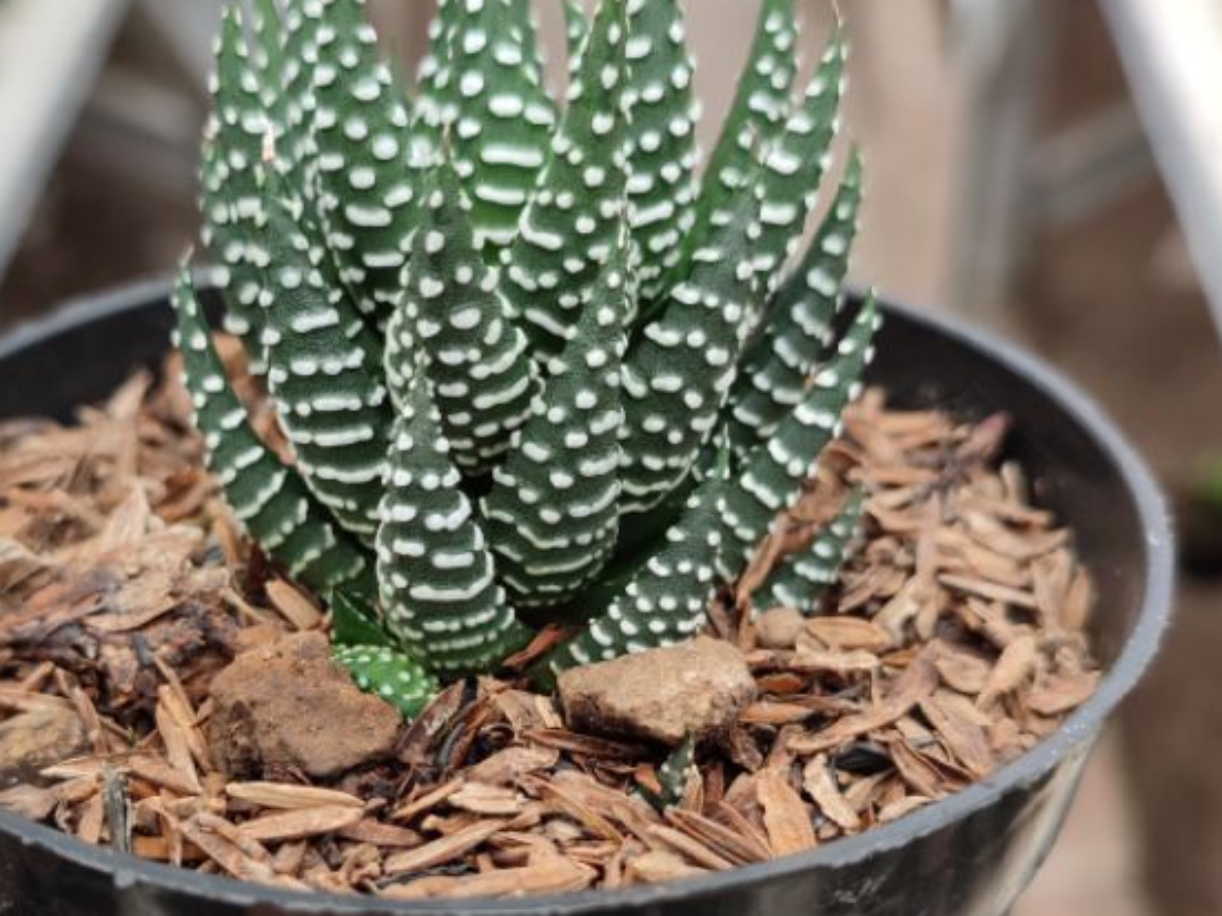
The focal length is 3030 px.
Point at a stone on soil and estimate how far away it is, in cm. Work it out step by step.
Position in the image: (296, 713)
Endpoints: (211, 701), (402, 728)
Span in the image = √((402 - 211)² + (728 - 701)²) = 193 px
Real span ≈ 1.7 cm
Distance = focal length × real span / span in the image = 3030 × 1.7 / 193 = 26.7 cm
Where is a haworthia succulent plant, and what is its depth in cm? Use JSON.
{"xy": [524, 309], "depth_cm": 27.0}
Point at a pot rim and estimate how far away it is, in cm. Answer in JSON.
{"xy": [482, 906], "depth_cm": 23.7}
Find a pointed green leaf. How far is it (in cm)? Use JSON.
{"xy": [657, 98], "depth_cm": 26.4}
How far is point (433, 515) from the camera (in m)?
0.256
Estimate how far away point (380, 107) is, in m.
0.264
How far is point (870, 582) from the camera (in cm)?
29.2
